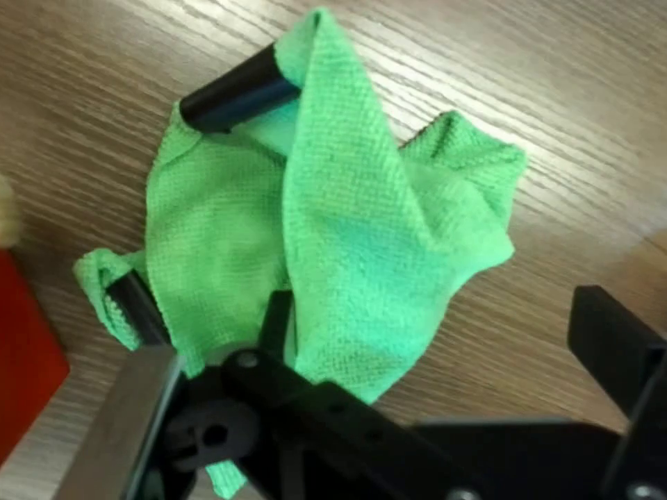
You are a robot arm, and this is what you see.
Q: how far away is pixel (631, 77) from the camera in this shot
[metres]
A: Around 0.220m.
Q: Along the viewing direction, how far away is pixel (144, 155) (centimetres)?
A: It's 19.0cm away.
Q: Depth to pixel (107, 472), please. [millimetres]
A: Estimated at 83mm.
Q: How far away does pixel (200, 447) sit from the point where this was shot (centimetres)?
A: 11.3cm.
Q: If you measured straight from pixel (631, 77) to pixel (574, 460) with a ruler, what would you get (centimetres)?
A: That's roughly 19.8cm.
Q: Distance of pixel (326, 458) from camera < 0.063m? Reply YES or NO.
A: NO
